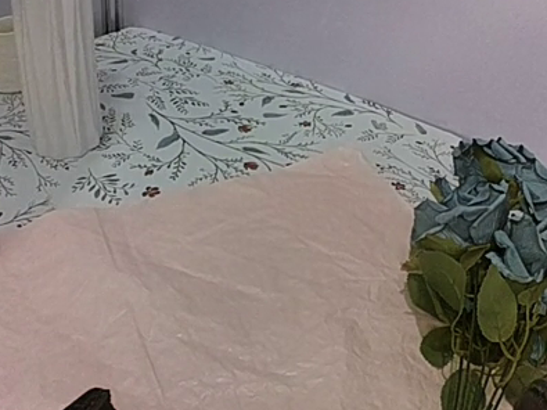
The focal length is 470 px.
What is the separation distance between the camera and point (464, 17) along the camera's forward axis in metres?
0.484

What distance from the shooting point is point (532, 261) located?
0.913 ft

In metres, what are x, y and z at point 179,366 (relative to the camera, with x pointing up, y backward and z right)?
(-0.102, -0.285, -0.060)

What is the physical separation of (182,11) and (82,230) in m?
0.484

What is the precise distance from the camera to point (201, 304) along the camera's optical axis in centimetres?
32.7

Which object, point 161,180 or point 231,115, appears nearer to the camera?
point 161,180

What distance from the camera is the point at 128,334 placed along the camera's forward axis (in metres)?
0.299

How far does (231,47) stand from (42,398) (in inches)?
22.79

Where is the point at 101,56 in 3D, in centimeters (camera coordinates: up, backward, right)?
(22.6, -67.5, -26.9)

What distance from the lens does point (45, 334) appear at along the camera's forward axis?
288 millimetres

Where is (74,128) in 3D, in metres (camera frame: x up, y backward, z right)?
(0.074, -0.440, -0.200)

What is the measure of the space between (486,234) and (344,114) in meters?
0.319

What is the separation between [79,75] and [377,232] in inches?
12.41

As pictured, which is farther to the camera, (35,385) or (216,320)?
(216,320)

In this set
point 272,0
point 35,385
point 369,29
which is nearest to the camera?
point 35,385

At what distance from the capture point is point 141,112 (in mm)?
542

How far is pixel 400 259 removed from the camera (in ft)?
1.245

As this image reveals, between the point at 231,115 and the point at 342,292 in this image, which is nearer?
the point at 342,292

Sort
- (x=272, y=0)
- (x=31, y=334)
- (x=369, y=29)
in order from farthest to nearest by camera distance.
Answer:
(x=272, y=0) → (x=369, y=29) → (x=31, y=334)

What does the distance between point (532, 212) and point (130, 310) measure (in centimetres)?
29.4

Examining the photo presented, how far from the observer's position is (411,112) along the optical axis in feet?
1.921

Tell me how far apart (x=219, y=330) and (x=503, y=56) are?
0.430 m

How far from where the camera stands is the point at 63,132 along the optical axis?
0.437m
